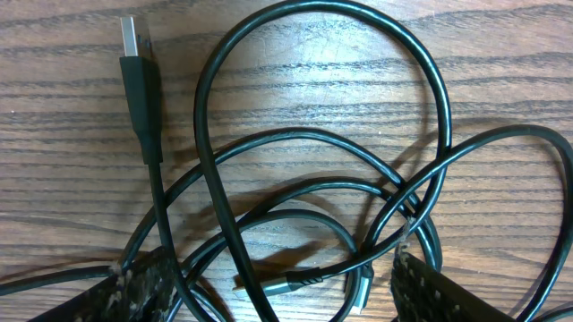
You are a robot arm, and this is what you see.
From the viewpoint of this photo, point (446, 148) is 5.0 in away.
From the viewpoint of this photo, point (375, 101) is 4.9 in away.
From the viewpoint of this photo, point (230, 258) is 5.4 in away.
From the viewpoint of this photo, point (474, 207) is 5.8 in away.
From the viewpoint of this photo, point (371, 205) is 5.5 in away.
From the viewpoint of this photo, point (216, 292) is 5.6 in away.
